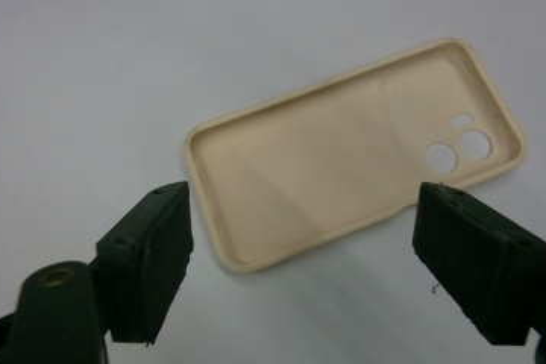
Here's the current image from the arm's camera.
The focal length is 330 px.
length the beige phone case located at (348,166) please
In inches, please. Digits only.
6.7
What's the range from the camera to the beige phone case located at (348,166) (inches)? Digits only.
7.0
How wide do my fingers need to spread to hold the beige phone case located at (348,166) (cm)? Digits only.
8.1
